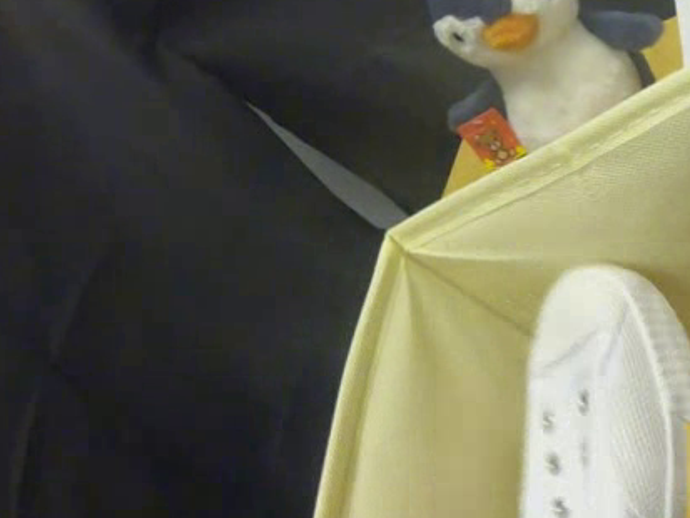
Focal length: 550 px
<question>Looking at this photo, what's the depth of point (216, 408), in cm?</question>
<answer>roughly 73.2 cm</answer>
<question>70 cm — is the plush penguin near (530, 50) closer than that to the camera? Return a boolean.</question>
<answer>true</answer>
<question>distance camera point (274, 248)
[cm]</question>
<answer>roughly 84.9 cm</answer>
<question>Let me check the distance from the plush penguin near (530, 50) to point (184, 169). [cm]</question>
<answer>roughly 60.8 cm</answer>
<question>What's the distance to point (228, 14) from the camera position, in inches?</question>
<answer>roughly 31.1 in</answer>
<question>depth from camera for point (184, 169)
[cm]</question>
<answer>roughly 81.9 cm</answer>
